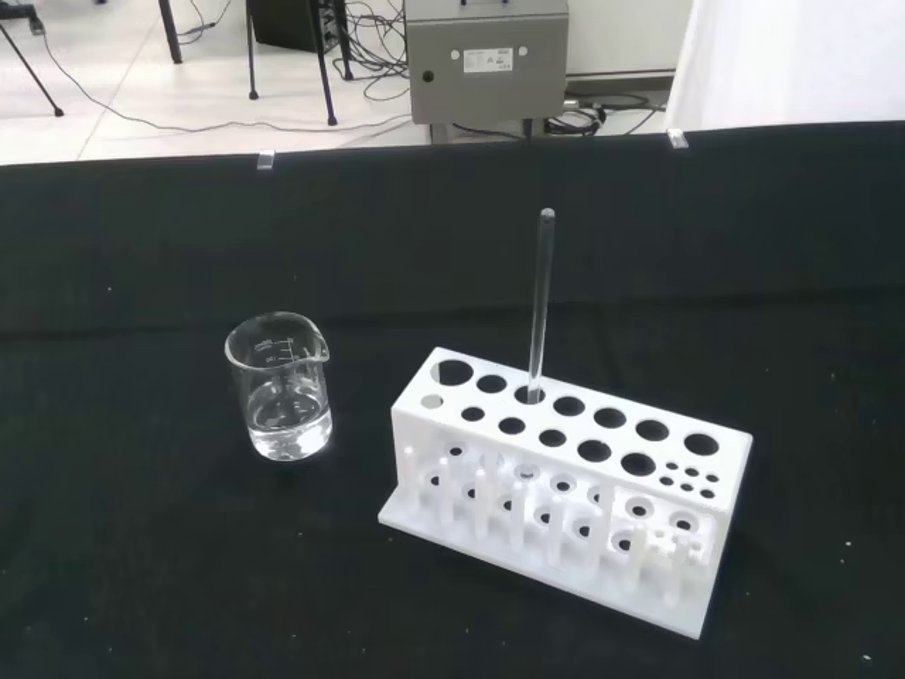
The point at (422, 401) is 3.4 inches above the table.
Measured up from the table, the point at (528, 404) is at 3.5 inches.
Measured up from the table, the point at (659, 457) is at 3.5 inches.
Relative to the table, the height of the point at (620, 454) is 3.5 inches.
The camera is 19.6 inches above the table.
